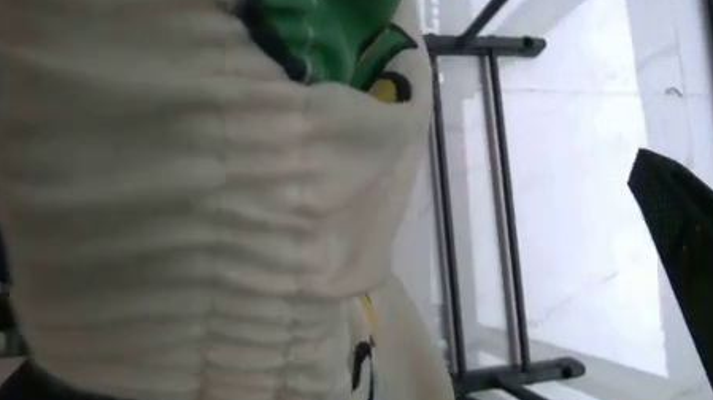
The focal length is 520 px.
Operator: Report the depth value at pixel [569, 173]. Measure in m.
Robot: That's 1.113 metres.
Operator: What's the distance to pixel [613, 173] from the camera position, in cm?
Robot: Around 112.1 centimetres.
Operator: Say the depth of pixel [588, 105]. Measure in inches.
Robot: About 44.5 inches from the camera.
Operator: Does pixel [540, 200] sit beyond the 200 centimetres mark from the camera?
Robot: no
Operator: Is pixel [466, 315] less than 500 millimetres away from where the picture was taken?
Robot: no
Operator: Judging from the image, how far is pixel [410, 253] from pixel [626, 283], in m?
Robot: Approximately 0.490 metres.
